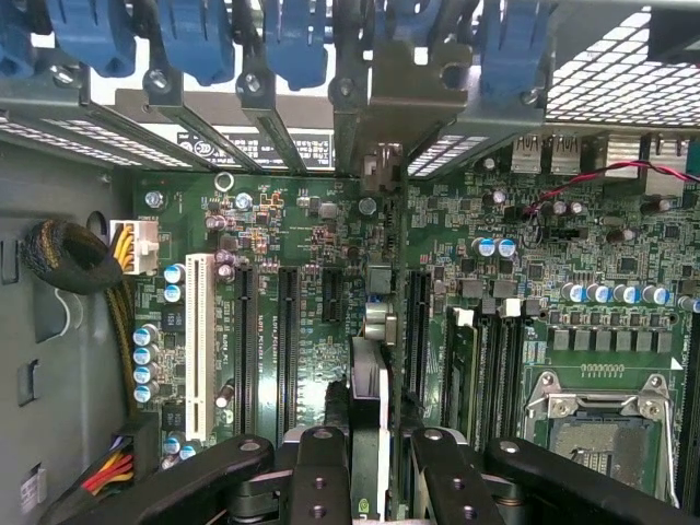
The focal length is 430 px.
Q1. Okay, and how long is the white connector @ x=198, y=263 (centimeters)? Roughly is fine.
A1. Roughly 9cm at its longest.

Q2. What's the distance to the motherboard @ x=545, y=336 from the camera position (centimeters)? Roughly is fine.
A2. Approximately 21cm.

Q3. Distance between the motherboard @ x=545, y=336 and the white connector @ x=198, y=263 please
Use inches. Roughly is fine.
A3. They're about 7in apart.

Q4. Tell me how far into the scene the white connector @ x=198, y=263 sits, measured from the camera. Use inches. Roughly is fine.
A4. Close to 8in.

